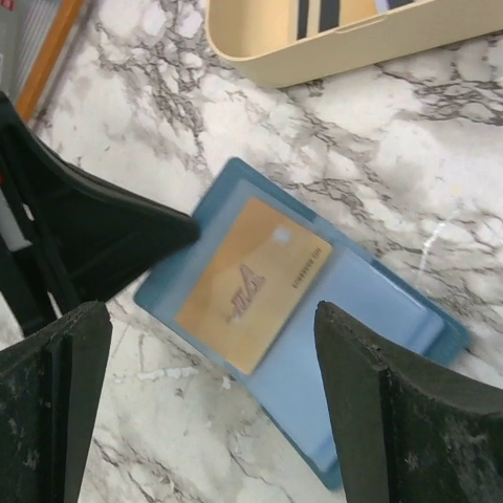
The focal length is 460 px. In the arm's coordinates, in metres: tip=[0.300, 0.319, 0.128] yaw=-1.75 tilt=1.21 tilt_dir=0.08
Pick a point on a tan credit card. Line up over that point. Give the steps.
Tan credit card: at (270, 256)
Spot straight below the gripper: (338, 334)
Gap right in the image ≈ -0.022 m
Gap up in the image ≈ 0.040 m
Image right, in the arm's axes = (cos(yaw), sin(yaw)) = (cos(-1.75), sin(-1.75)) = (-0.178, -0.984)
Image up, in the arm's axes = (-sin(yaw), cos(yaw)) = (0.984, -0.178)
Move = gap right × image right + gap up × image up = -0.022 × (-0.178, -0.984) + 0.040 × (0.984, -0.178) = (0.043, 0.015) m
Goal = tip + move = (0.300, 0.319) + (0.043, 0.015) = (0.343, 0.334) m
Length of the move = √(0.043² + 0.015²) = 0.046 m
Lined up already (within 0.02 m)? 0.046 ≥ 0.02, so no
